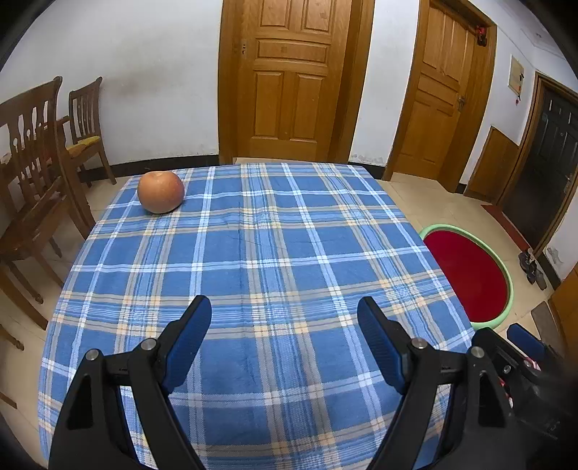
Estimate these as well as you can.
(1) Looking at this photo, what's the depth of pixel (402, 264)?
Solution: About 0.272 m.
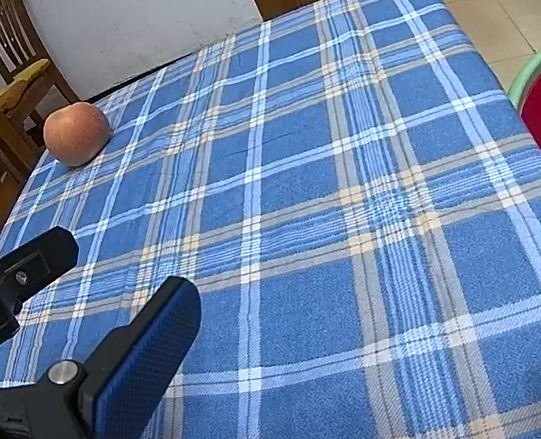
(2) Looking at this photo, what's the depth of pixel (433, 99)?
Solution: About 0.275 m.
